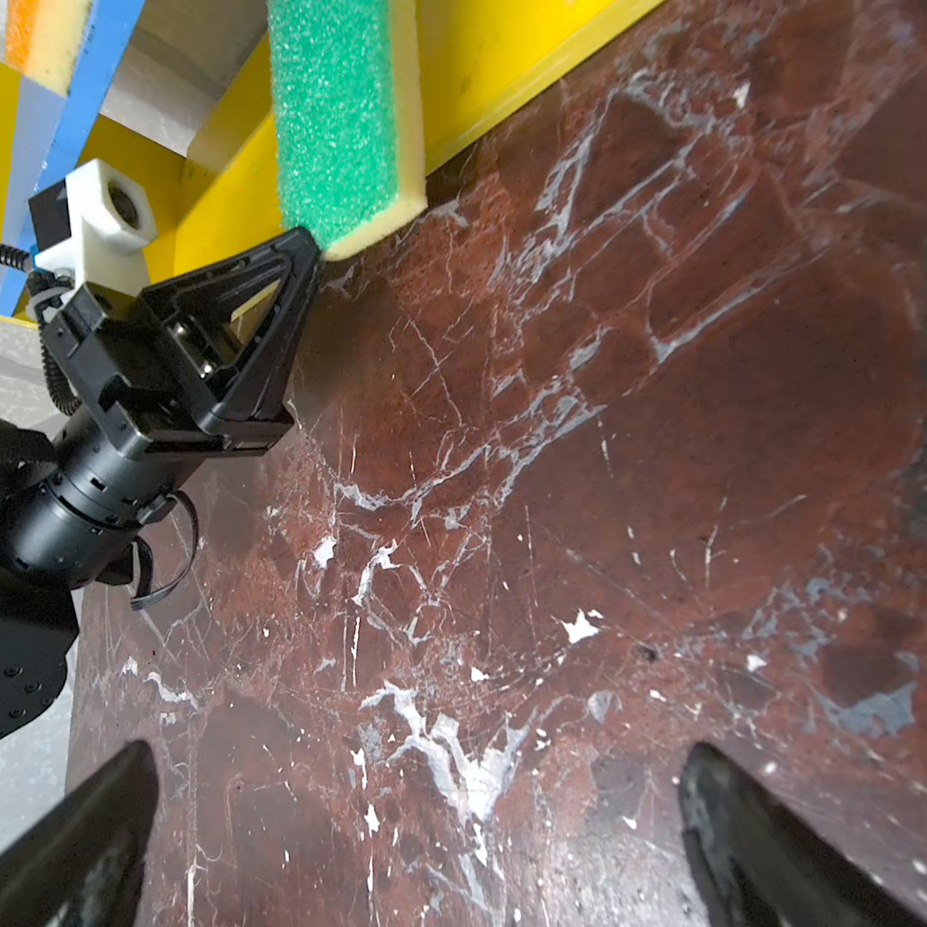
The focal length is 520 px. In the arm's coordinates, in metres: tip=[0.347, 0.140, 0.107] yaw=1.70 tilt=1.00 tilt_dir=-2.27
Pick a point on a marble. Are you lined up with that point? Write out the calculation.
Marble: pixel (721, 465)
Spot straight below the gripper: (650, 691)
Offset right in the image ≈ 0.027 m
Offset up in the image ≈ 0.063 m
Image right, in the arm's axes = (cos(yaw), sin(yaw)) = (cos(1.70), sin(1.70)) = (-0.129, 0.992)
Image up, in the arm's axes = (-sin(yaw), cos(yaw)) = (-0.992, -0.129)
Move = offset right × image right + offset up × image up = 0.027 × (-0.129, 0.992) + 0.063 × (-0.992, -0.129) = (-0.066, 0.019) m
New position = tip + move = (0.347, 0.140) + (-0.066, 0.019) = (0.281, 0.159) m
Distance to move = √((-0.066)² + 0.019²) = 0.069 m
Lined up (within 0.02 m)? 0.069 ≥ 0.02, so no
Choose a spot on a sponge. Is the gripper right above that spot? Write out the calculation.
Sponge: pixel (346, 69)
Spot straight below the gripper: (650, 691)
Offset right in the image ≈ -0.070 m
Offset up in the image ≈ 0.217 m
Image right, in the arm's axes = (cos(yaw), sin(yaw)) = (cos(1.70), sin(1.70)) = (-0.129, 0.992)
Image up, in the arm's axes = (-sin(yaw), cos(yaw)) = (-0.992, -0.129)
Move = offset right × image right + offset up × image up = -0.070 × (-0.129, 0.992) + 0.217 × (-0.992, -0.129) = (-0.206, -0.097) m
New position = tip + move = (0.347, 0.140) + (-0.206, -0.097) = (0.141, 0.043) m
Distance to move = √((-0.206)² + (-0.097)²) = 0.228 m
Lined up (within 0.02 m)? 0.228 ≥ 0.02, so no
